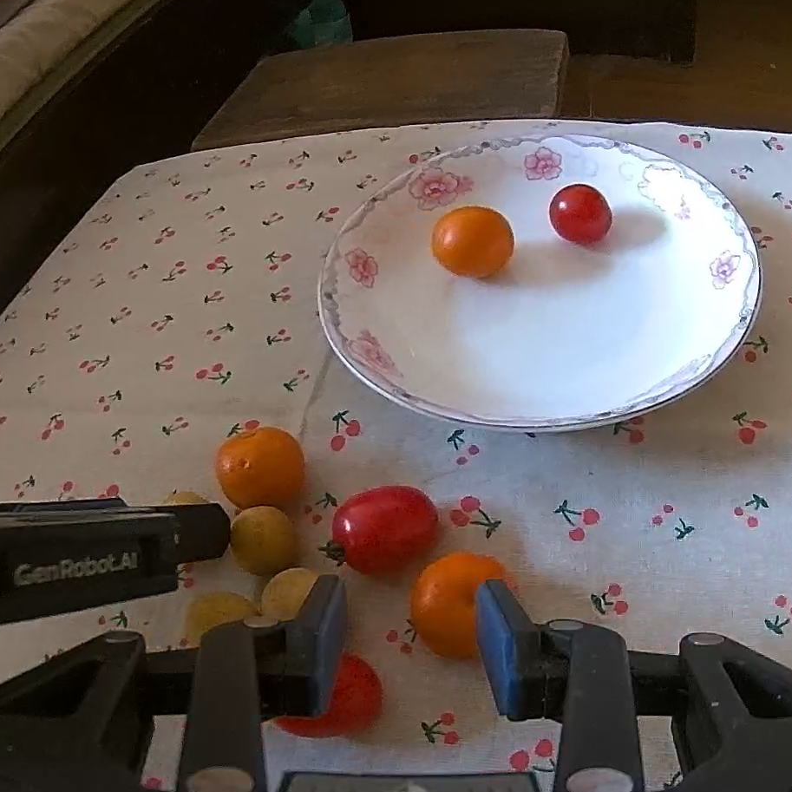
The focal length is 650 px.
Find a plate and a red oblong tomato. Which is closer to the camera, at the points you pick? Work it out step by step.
Plate: at (542, 368), depth ≈ 25.7 cm
Red oblong tomato: at (383, 530), depth ≈ 21.4 cm
Compare the depths: 21.4 < 25.7
Closer: red oblong tomato
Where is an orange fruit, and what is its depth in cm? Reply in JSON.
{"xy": [449, 605], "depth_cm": 19.4}
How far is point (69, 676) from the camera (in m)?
0.076
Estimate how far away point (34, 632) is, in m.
0.240
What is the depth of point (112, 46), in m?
0.472
